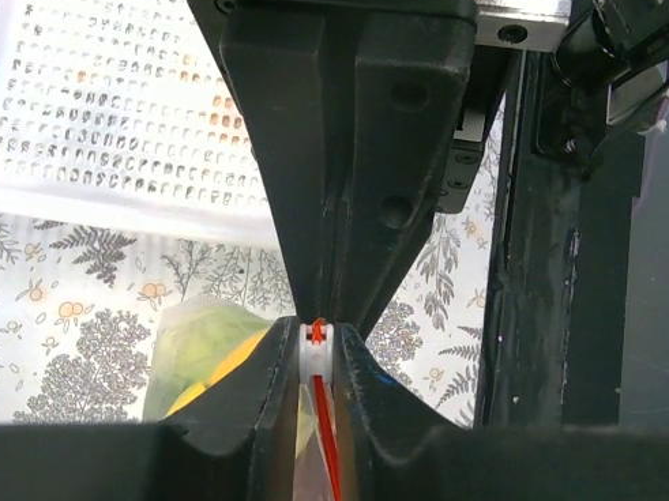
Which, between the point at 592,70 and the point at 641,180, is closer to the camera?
the point at 592,70

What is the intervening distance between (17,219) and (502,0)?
38.4cm

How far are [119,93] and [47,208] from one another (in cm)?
16.1

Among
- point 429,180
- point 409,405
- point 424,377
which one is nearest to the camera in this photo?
point 409,405

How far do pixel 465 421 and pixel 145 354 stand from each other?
0.26 meters

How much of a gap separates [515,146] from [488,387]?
0.708 feet

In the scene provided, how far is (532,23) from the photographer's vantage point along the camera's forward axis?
110 millimetres

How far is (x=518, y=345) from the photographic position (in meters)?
0.45

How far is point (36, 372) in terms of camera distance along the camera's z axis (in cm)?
36.8

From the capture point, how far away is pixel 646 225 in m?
0.50

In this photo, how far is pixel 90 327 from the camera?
0.38 metres

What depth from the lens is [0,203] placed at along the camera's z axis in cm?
28.8

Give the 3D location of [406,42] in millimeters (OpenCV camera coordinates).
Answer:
(14, -39, 103)

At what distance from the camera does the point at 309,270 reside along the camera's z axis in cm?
14.7

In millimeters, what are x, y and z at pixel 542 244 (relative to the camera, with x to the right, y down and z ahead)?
(184, -5, 475)

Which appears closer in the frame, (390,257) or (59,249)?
(390,257)

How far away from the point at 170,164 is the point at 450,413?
29.7 cm

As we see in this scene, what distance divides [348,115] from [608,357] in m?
0.43

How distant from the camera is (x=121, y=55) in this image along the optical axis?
0.43 meters

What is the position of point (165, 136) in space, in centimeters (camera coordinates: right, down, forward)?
(-13.3, -8.9, 42.0)

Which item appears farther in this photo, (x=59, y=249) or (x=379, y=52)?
(x=59, y=249)

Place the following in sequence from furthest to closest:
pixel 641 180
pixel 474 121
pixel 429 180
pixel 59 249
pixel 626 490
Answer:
pixel 641 180 → pixel 59 249 → pixel 474 121 → pixel 429 180 → pixel 626 490

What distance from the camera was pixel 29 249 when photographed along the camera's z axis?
1.256ft
